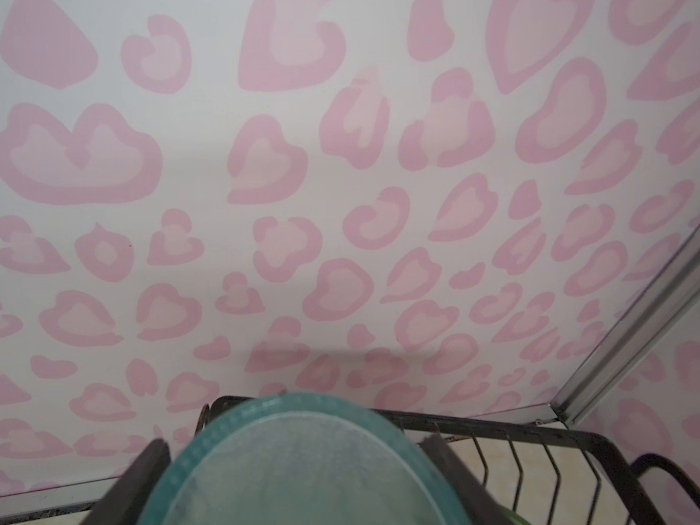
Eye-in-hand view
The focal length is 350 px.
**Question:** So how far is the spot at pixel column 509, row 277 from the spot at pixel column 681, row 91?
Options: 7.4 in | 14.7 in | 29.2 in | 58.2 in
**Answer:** 7.4 in

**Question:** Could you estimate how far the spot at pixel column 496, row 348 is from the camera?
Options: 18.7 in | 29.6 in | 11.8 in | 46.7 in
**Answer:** 18.7 in

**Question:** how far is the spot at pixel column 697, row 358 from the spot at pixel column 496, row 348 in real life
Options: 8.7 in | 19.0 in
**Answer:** 8.7 in

